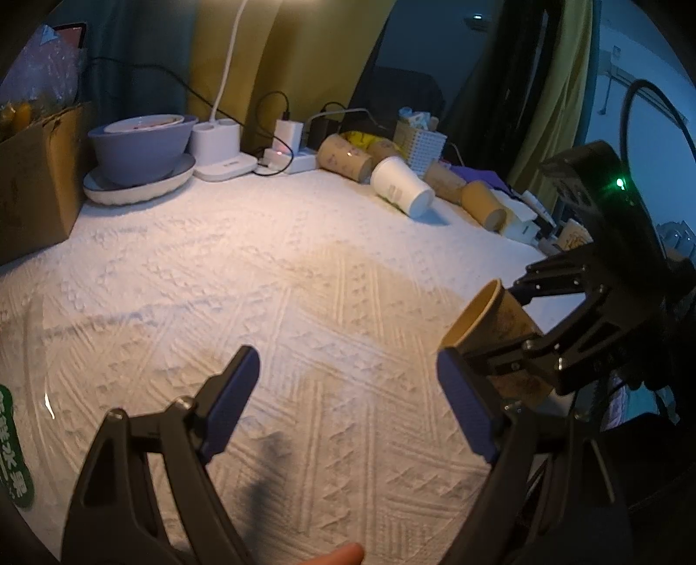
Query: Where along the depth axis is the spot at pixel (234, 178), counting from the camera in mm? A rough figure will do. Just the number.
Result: 350
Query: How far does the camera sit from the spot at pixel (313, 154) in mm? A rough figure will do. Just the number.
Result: 440
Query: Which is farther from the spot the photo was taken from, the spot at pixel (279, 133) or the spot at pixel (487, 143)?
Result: spot at pixel (487, 143)
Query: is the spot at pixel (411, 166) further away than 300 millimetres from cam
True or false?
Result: True
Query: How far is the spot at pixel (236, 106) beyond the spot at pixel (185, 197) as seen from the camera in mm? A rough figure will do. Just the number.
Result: 63
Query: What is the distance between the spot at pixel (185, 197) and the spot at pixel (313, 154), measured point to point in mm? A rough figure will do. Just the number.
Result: 250
